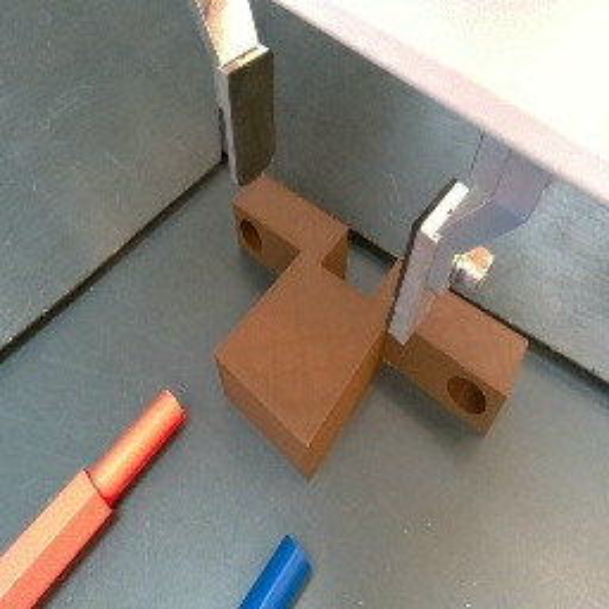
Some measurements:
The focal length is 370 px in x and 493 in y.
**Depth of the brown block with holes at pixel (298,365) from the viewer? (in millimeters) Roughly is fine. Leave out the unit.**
179

